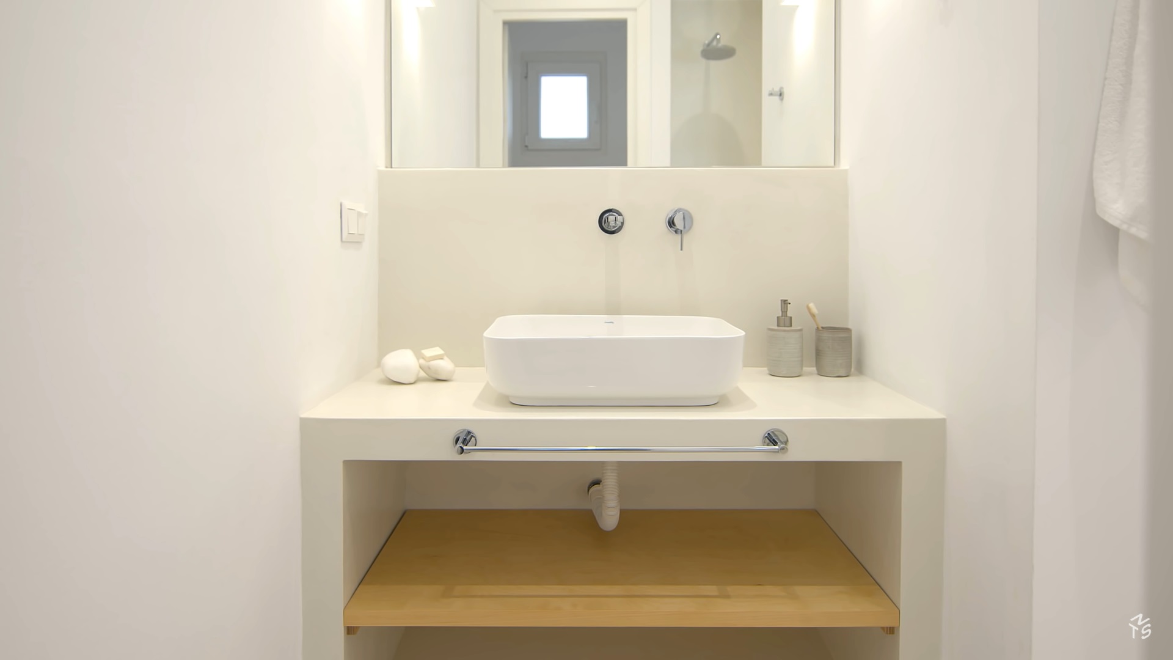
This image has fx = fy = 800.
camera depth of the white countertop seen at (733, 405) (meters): 1.51
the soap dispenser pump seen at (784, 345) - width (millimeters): 78
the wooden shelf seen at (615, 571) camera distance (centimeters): 159
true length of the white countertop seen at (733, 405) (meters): 1.22
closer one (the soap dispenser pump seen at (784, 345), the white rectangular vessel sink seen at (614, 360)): white rectangular vessel sink
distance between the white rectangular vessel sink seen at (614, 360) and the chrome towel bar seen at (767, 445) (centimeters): 31
